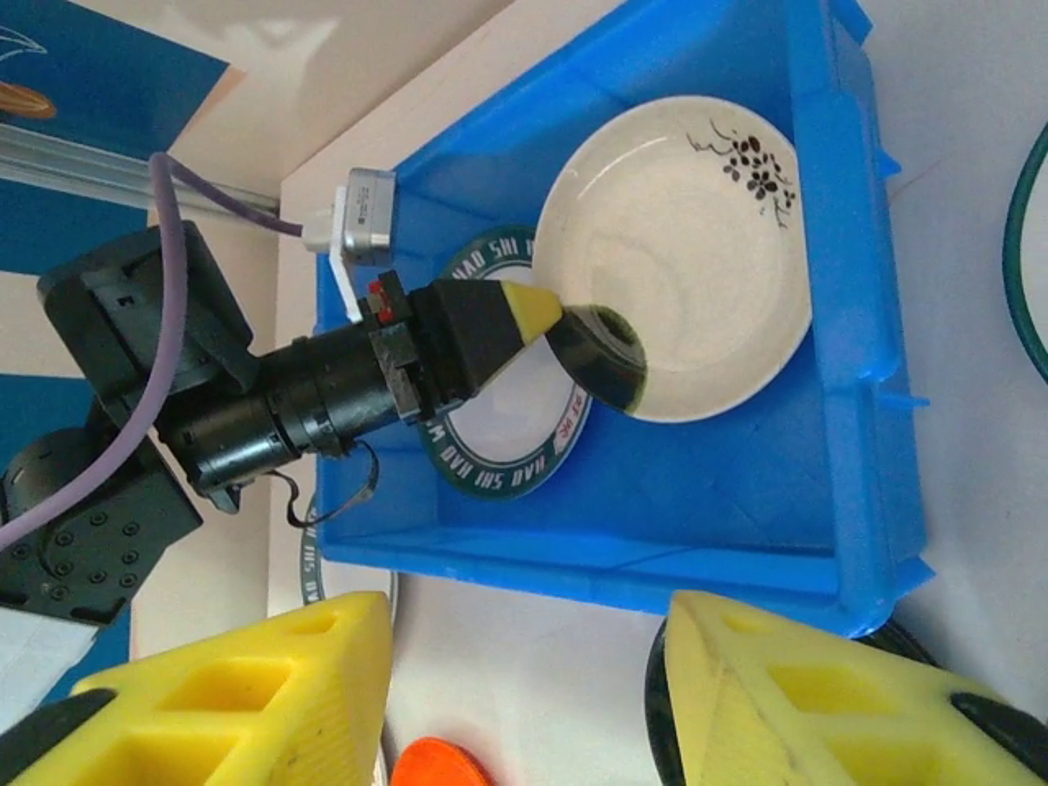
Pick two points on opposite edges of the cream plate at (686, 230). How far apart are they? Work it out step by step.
Physical size: about 14.7 cm
Edge pixels: (601, 126), (777, 373)
Apparent size = sqrt((777 - 601)^2 + (373 - 126)^2) = 303 px
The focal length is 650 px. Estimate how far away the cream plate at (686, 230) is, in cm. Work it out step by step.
Distance from the camera = focal length * physical size / apparent size = 650 * 14.7 / 303 = 31.5 cm
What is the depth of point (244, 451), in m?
0.293
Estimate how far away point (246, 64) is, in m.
0.558
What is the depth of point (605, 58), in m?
0.279
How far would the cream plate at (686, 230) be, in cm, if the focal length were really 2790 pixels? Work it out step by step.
Distance from the camera = focal length * physical size / apparent size = 2790 * 14.7 / 303 = 135.4 cm
